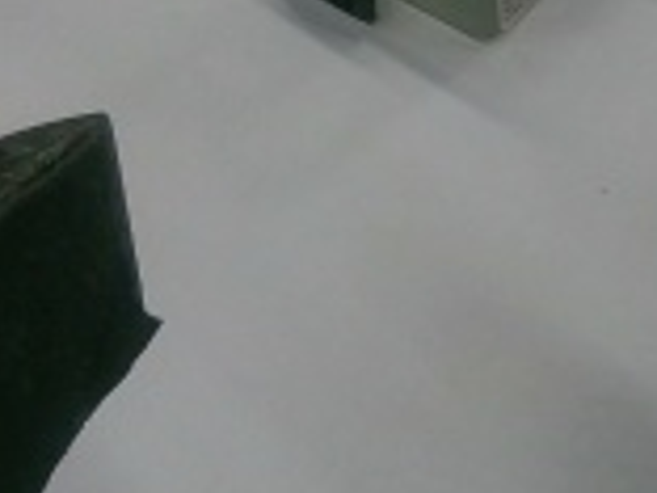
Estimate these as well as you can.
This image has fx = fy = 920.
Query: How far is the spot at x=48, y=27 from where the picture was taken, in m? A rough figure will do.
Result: 0.23
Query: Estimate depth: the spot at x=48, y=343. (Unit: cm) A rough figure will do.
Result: 8
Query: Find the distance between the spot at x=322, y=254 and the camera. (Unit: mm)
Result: 174
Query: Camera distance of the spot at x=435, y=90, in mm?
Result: 188
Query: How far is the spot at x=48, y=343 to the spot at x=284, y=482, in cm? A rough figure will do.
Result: 8
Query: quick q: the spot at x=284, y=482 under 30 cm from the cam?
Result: yes
